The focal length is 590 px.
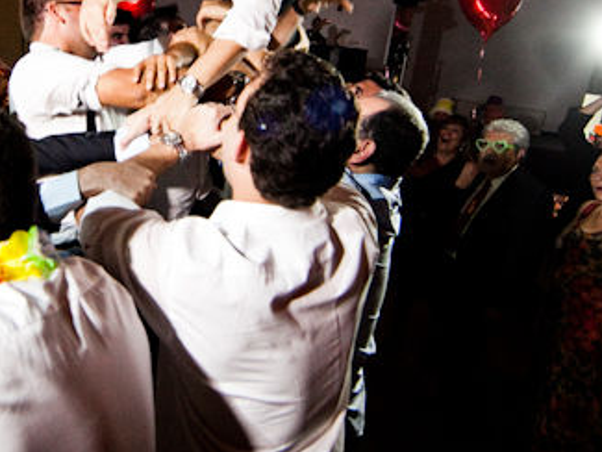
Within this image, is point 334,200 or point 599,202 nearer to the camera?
point 334,200

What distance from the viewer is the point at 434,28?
10854 mm

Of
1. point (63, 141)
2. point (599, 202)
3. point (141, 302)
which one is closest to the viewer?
point (141, 302)

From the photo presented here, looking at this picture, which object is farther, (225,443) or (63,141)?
(63,141)

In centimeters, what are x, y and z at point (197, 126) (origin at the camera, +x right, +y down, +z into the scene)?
(-28, -26, 151)

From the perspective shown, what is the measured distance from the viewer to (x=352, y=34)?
10537mm

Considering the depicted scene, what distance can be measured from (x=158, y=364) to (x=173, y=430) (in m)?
0.18

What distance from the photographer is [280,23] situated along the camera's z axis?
85.3 inches

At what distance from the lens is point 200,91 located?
155 cm

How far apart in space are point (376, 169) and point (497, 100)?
258 inches

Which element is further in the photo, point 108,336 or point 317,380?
point 317,380

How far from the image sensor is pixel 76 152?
1.80m

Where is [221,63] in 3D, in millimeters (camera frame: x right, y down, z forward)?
(-223, -446, 1572)

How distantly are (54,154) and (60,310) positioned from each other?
0.93 meters

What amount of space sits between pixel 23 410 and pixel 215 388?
601 millimetres

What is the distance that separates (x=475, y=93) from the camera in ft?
36.5

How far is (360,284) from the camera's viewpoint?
63.6 inches

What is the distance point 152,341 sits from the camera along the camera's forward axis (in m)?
1.94

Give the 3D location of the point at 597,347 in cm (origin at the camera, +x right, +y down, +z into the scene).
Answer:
(132, 53, 326)

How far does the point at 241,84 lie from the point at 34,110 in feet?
2.40

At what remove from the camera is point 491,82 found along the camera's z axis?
1117 centimetres

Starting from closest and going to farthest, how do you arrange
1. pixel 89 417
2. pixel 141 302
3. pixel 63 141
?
pixel 89 417 → pixel 141 302 → pixel 63 141

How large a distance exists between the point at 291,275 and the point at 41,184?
0.80 metres
